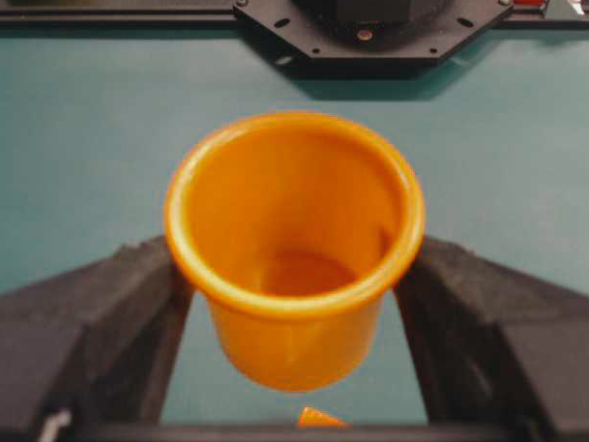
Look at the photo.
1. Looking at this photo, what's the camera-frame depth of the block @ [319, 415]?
27.7 centimeters
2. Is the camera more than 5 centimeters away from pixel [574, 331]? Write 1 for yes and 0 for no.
1
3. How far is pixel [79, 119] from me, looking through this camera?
42.0 centimeters
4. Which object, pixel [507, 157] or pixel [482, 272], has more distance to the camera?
pixel [507, 157]
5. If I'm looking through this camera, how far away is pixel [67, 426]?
9.1 centimeters
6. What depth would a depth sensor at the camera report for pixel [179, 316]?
15.0 centimeters
